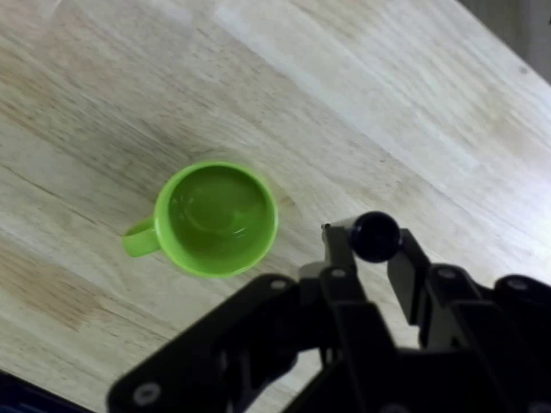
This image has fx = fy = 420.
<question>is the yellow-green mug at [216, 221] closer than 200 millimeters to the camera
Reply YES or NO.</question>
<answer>NO</answer>
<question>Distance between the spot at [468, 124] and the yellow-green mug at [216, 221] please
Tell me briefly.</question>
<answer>~254 millimeters</answer>
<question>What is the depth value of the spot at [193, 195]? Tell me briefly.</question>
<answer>About 384 millimeters from the camera.</answer>
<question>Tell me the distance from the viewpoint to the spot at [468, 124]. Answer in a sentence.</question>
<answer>I'd say 393 millimeters.</answer>
